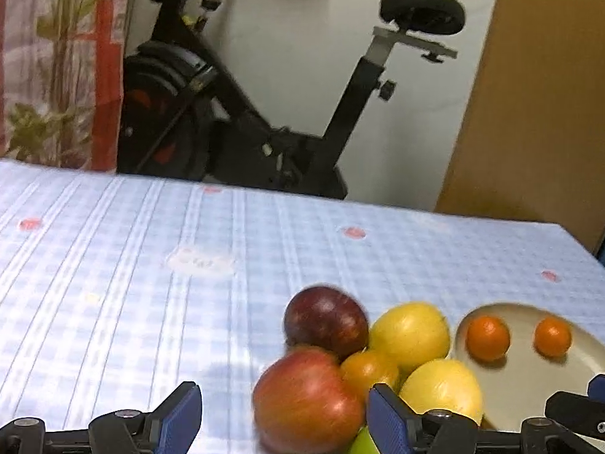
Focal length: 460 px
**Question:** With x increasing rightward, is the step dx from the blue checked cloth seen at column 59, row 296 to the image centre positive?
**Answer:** Yes

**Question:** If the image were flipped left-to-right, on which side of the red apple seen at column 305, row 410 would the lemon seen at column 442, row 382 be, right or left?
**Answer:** Left

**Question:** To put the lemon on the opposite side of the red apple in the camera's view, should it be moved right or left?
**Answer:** Left

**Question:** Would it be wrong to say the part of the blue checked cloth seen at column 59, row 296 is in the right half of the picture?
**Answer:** Yes

